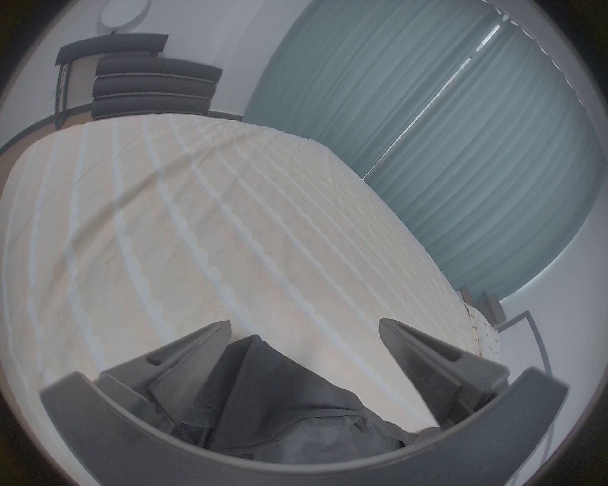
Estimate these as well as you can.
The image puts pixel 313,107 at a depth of 1236 millimetres.
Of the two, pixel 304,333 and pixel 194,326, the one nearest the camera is pixel 194,326.
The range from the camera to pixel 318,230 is 348 millimetres.
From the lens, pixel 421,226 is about 1141 millimetres away.
